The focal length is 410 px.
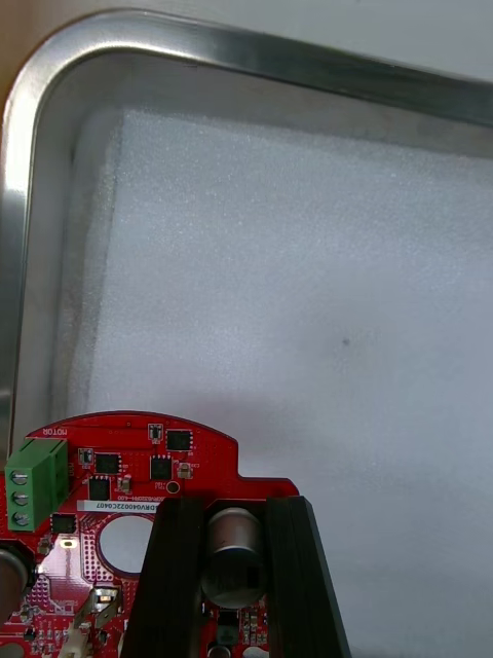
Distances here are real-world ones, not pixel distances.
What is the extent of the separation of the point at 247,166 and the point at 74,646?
15.6cm

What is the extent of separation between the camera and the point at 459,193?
0.150 metres

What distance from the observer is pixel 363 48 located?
0.143 m

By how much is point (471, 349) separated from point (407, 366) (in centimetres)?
2.7

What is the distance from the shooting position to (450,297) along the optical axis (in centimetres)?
15.7

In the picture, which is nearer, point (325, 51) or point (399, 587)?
point (325, 51)

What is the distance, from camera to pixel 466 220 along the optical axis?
0.152 metres

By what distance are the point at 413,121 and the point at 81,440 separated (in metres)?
0.136

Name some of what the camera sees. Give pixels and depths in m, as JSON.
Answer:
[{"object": "metal tray", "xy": [257, 57], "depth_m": 0.114}, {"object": "round red circuit board", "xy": [153, 463], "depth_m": 0.107}]

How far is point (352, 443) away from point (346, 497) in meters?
0.024

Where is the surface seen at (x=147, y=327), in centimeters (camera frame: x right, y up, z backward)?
(-3.4, -0.3, -15.6)

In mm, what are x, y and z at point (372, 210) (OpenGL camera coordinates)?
(51, 41, -151)

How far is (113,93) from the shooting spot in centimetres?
13.0

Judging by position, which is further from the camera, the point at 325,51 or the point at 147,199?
the point at 147,199

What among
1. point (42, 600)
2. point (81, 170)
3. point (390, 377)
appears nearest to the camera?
point (42, 600)

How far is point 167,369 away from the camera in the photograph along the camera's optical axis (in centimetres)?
15.9

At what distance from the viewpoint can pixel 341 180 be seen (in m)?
0.149

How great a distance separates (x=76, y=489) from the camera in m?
0.108
